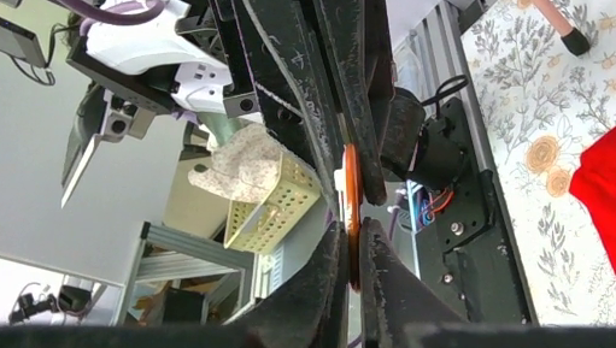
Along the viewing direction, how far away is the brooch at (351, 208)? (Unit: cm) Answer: around 13.8 centimeters
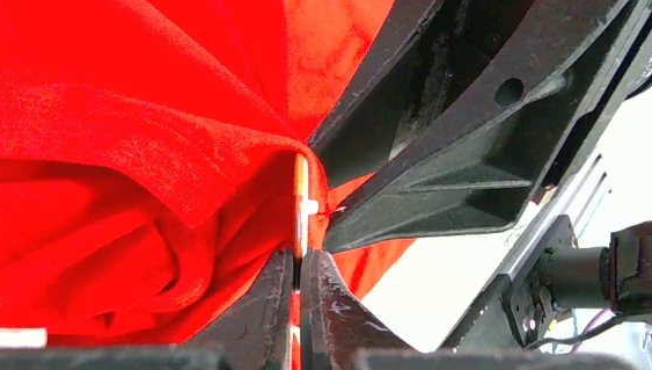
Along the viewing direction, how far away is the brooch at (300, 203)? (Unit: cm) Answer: around 13.7 centimeters
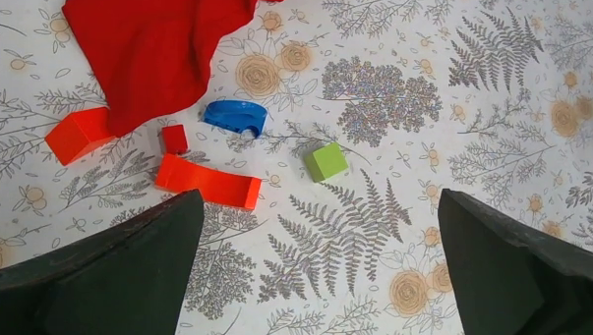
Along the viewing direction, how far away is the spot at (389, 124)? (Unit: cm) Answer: around 40.4 centimeters
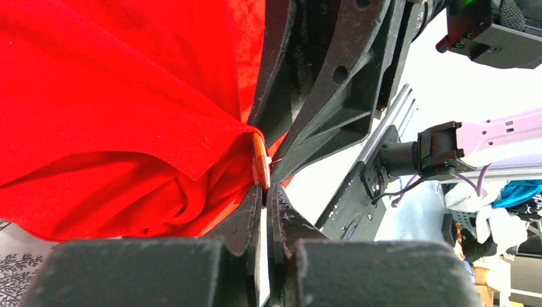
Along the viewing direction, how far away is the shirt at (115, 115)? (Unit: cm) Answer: around 16.4 centimeters
